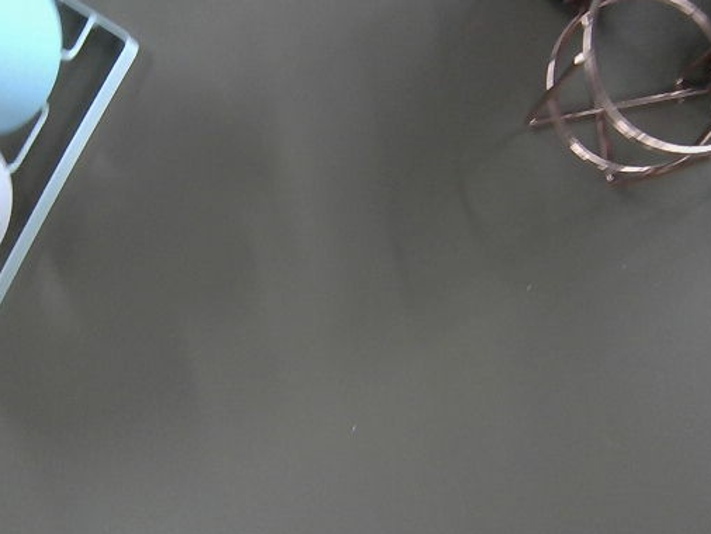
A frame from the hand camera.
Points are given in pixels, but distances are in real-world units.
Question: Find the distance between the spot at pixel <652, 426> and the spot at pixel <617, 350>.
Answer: 41 mm

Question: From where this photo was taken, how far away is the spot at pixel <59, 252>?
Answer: 354 mm

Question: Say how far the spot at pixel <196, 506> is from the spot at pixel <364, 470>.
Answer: 92 mm

